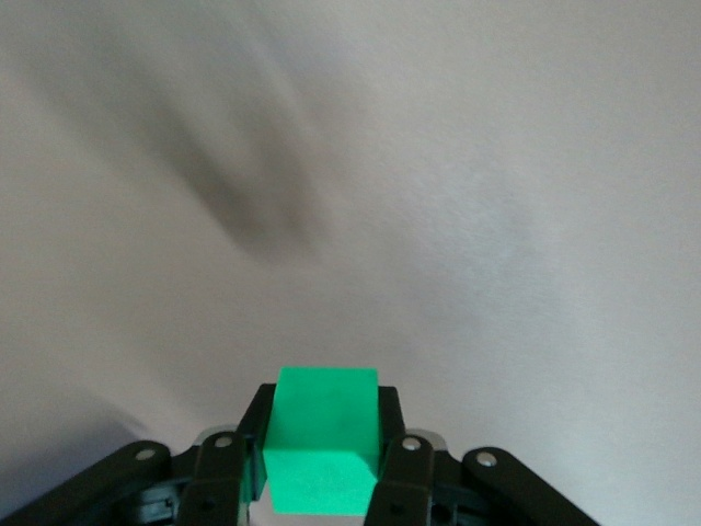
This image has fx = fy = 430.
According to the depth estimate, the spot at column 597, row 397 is 24.4 centimeters from the camera.
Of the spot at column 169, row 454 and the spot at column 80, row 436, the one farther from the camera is the spot at column 80, row 436.
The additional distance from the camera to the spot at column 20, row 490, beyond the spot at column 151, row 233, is 10.6 centimeters.
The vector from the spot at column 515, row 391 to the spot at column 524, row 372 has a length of 1.5 centimeters.
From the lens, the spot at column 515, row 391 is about 24.4 centimeters away.
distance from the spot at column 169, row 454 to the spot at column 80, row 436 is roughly 21.9 centimeters
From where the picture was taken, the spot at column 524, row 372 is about 23.7 centimeters away.
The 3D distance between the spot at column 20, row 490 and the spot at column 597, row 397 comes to 39.9 centimeters.
